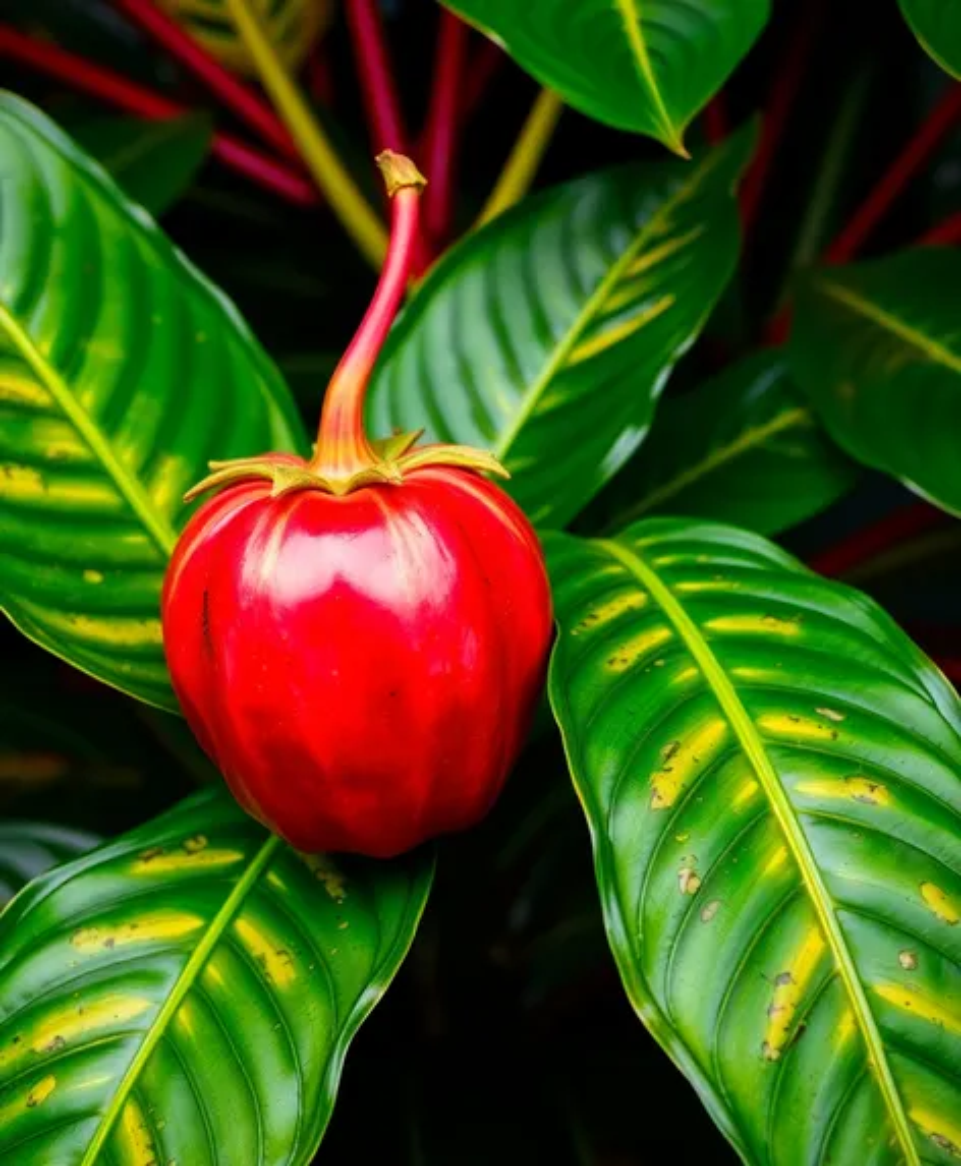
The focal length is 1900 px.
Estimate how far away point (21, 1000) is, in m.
0.308
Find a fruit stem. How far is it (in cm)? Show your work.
Location: (371, 330)
Edge pixels: (334, 477), (412, 163)
Size in the image = √((412 − 334)² + (477 − 163)²) = 324 px
Physical size ≈ 5.4 cm
Distance = focal length × physical size / size in the image = 1900 × 5.4 / 324 = 31.7 cm
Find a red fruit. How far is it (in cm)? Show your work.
Location: (359, 621)
Edge pixels: (353, 847), (389, 157)
Size in the image = √((389 − 353)² + (847 − 157)²) = 691 px
Physical size ≈ 10.7 cm
Distance = focal length × physical size / size in the image = 1900 × 10.7 / 691 = 29.4 cm
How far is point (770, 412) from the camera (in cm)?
44.0
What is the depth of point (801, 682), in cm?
30.9
